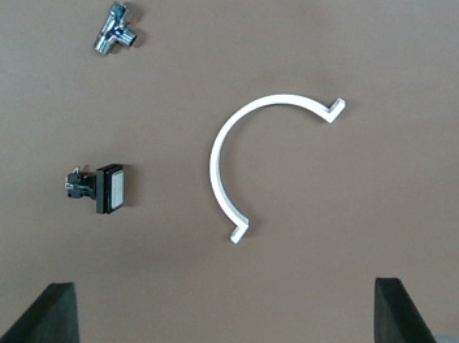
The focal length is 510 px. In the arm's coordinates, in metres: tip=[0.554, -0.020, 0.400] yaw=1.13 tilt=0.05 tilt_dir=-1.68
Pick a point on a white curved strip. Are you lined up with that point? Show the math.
White curved strip: at (275, 100)
Where the gripper would land: (267, 118)
Offset right in the image ≈ 0.009 m
Offset up in the image ≈ 0.021 m
Image right, in the arm's axes = (cos(yaw), sin(yaw)) = (cos(1.13), sin(1.13)) = (0.427, 0.904)
Image up, in the arm's axes = (-sin(yaw), cos(yaw)) = (-0.904, 0.427)
Move = offset right × image right + offset up × image up = 0.009 × (0.427, 0.904) + 0.021 × (-0.904, 0.427) = (-0.015, 0.017) m
New position = tip + move = (0.554, -0.020) + (-0.015, 0.017) = (0.539, -0.003) m
Length of the move = √((-0.015)² + 0.017²) = 0.023 m
Lined up (within 0.02 m)? 0.023 ≥ 0.02, so no
